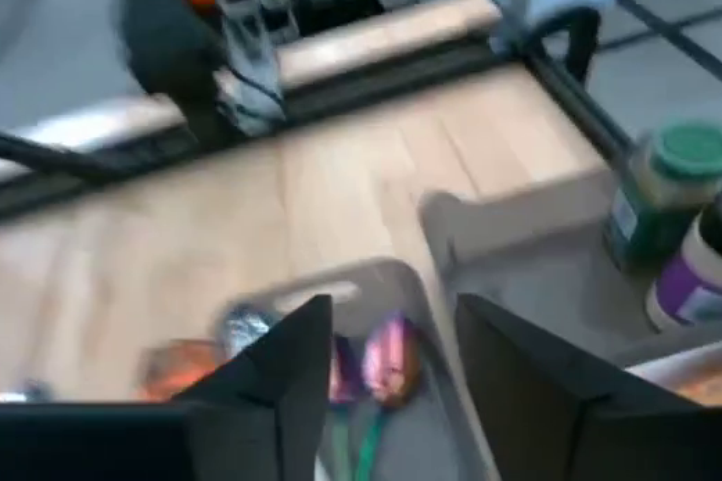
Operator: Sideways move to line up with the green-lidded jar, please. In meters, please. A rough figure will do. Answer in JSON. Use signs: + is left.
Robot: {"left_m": -0.18}
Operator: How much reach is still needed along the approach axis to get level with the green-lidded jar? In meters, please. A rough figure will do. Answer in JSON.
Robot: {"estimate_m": 0.16}
